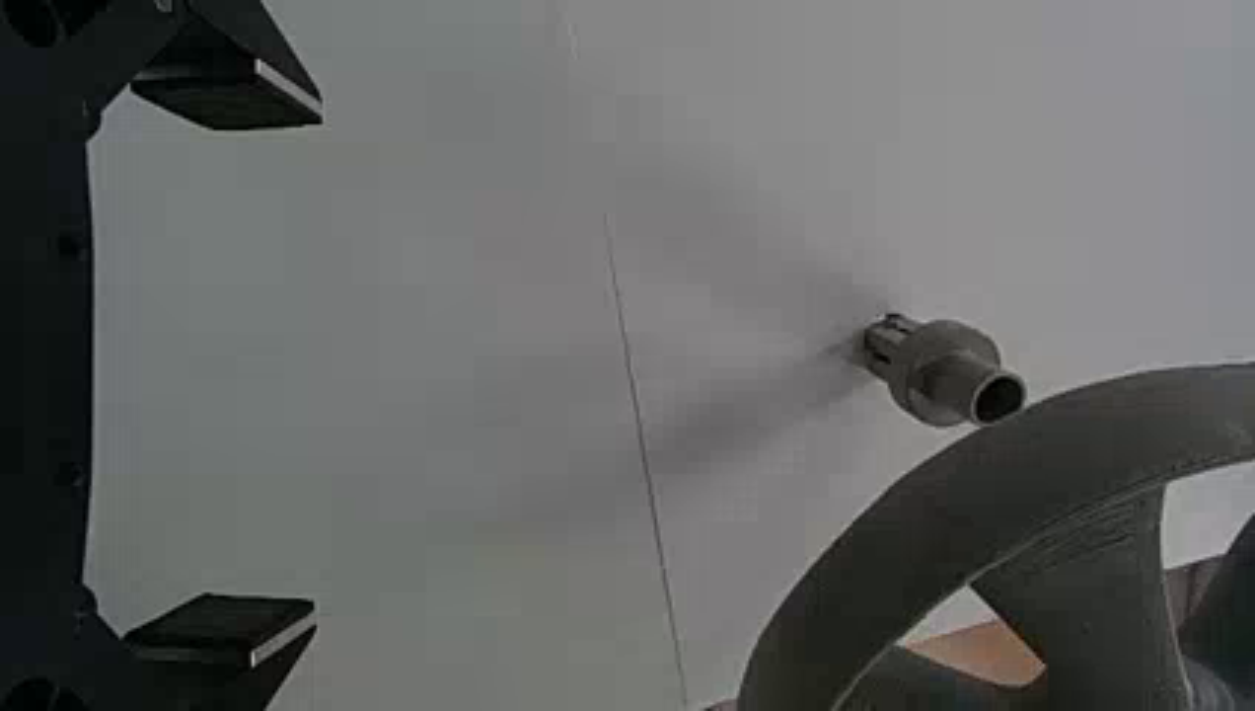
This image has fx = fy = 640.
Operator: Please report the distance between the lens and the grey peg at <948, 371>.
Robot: ~38.3 cm
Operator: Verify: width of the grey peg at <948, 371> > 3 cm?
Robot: Yes
